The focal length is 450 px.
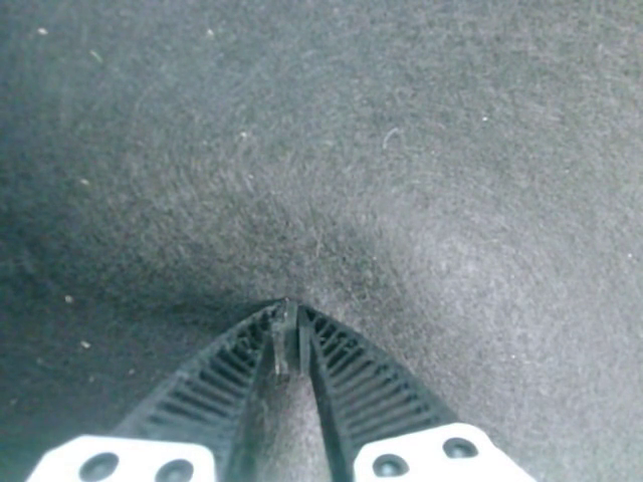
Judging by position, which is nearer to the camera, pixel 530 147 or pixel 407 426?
pixel 407 426

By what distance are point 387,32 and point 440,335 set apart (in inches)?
3.61

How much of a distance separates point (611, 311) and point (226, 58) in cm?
14.2

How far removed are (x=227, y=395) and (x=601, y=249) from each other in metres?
0.123

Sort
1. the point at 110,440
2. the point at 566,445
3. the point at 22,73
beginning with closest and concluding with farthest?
the point at 110,440, the point at 22,73, the point at 566,445

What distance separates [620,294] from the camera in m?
0.148

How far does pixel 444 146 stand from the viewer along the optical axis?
0.134 meters

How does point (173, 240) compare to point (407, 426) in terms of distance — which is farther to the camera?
point (173, 240)

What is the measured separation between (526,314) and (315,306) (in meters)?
0.068

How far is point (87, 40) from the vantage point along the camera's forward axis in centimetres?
11.7

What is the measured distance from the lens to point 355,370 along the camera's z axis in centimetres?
10.3

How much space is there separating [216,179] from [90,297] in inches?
1.89

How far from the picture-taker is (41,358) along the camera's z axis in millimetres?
123

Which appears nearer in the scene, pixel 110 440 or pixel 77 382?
pixel 110 440

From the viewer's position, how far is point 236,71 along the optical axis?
123 mm

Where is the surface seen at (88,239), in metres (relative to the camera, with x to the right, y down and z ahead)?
(-0.067, -0.001, 0.125)

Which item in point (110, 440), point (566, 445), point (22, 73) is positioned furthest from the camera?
point (566, 445)

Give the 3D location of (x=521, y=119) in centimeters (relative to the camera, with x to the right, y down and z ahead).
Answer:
(5.6, -3.6, 13.6)

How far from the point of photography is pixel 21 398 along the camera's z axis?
122mm

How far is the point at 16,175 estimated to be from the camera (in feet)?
0.386

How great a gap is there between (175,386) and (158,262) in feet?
0.149

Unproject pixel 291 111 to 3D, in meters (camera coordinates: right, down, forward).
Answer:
(-0.012, -0.036, 0.127)

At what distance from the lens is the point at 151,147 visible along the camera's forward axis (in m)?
0.123
